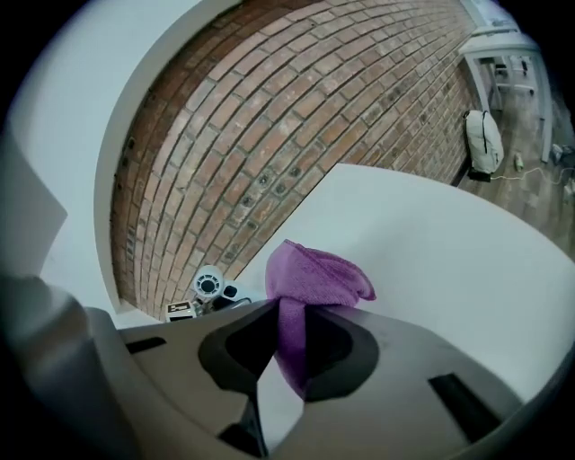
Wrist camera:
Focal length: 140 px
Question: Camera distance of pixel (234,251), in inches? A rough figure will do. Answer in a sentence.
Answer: The camera is separated from pixel (234,251) by 22 inches.

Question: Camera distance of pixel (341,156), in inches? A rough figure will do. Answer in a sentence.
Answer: The camera is separated from pixel (341,156) by 17 inches.

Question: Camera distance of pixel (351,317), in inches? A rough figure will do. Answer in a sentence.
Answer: The camera is separated from pixel (351,317) by 3 inches.

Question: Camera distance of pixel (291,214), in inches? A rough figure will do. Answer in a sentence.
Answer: The camera is separated from pixel (291,214) by 20 inches.

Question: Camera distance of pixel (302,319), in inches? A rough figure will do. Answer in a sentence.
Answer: The camera is separated from pixel (302,319) by 3 inches.

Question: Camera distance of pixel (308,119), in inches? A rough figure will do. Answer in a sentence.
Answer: The camera is separated from pixel (308,119) by 14 inches.

